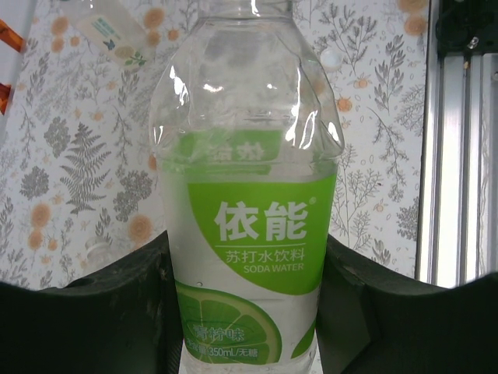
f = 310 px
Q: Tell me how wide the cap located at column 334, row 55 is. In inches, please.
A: 1.1 in
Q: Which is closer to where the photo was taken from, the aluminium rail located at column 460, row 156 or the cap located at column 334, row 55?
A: The aluminium rail
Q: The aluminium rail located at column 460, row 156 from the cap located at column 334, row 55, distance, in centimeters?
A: 21.1 cm
